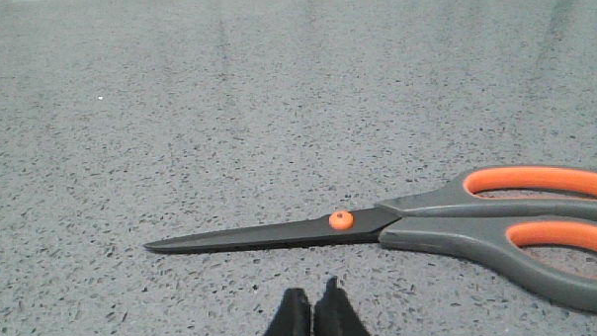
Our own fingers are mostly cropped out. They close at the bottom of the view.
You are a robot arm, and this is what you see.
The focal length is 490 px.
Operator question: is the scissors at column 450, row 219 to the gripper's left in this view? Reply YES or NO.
NO
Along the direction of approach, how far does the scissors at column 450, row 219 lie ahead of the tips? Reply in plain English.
8 cm or so.
